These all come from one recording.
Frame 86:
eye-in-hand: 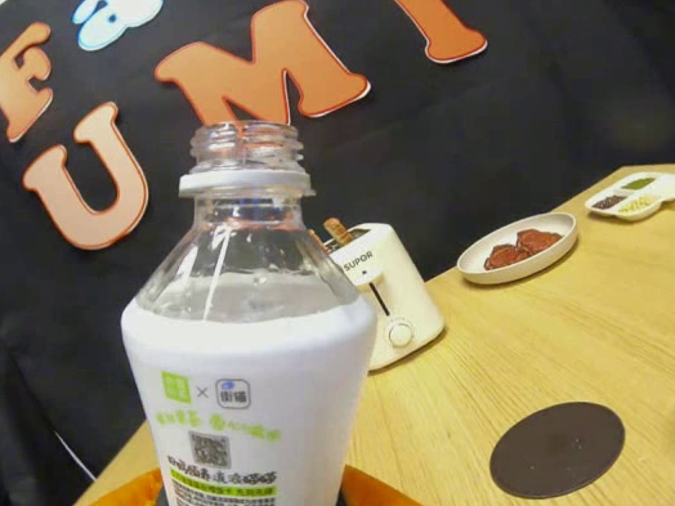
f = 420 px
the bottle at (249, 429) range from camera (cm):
7.7
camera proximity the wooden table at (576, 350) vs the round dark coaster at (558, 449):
round dark coaster
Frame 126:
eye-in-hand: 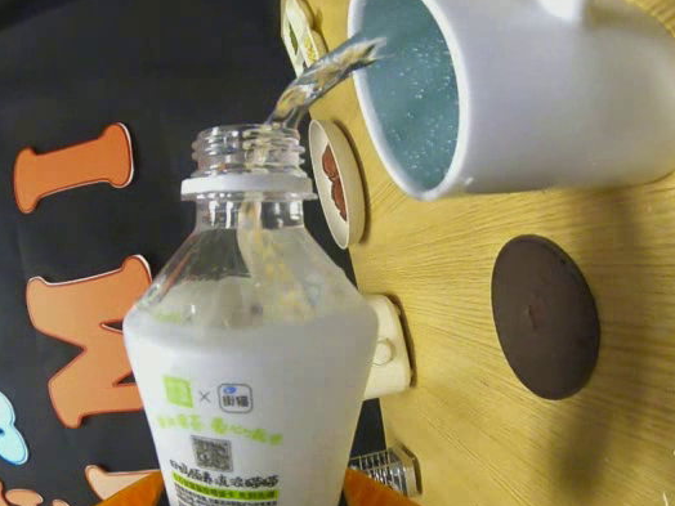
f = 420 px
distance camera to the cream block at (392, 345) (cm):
47.4
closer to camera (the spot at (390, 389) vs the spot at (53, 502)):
spot at (390, 389)
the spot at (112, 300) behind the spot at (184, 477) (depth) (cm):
62.3
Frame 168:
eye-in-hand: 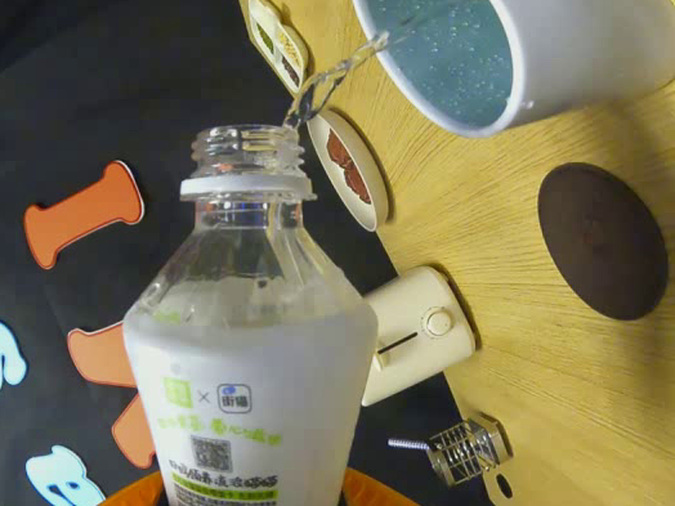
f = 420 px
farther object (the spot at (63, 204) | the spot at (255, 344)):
spot at (63, 204)
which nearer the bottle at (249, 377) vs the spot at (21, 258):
bottle at (249, 377)
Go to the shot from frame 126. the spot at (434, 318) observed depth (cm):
42.9
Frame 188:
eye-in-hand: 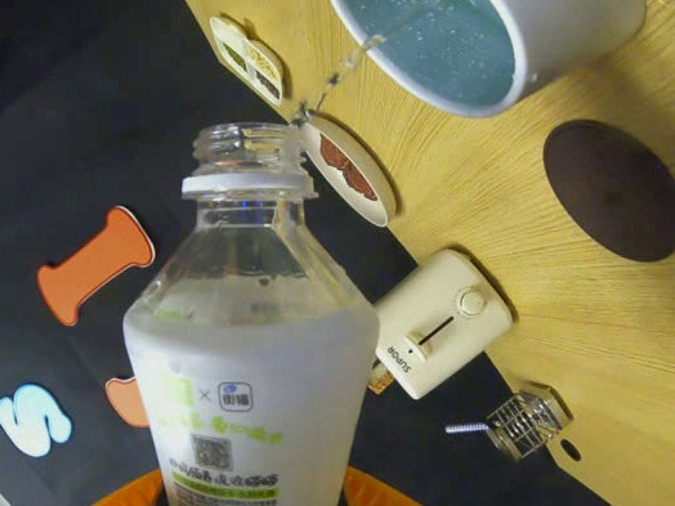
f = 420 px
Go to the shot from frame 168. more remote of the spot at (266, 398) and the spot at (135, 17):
spot at (135, 17)
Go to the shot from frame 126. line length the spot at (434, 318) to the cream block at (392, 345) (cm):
7.4
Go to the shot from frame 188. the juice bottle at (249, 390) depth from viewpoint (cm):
7.6
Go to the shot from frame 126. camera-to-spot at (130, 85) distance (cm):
73.3
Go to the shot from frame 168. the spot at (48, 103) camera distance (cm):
74.1
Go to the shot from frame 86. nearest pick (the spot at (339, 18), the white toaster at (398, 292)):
white toaster at (398, 292)
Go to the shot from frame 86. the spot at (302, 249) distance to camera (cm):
9.4
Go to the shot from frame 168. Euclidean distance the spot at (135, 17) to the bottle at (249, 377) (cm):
104.0
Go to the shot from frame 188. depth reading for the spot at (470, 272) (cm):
45.1
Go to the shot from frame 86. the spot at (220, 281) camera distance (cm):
8.3
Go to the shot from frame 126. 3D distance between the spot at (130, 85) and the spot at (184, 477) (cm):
88.4
